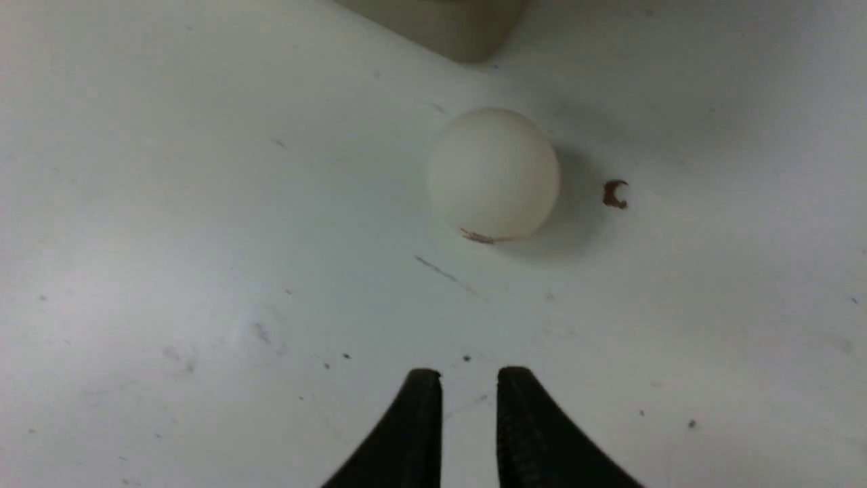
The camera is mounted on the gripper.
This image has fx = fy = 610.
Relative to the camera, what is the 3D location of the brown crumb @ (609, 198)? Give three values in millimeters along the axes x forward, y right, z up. (206, 55, 19)
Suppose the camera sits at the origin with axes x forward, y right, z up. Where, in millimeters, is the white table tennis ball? (170, 13, 23)
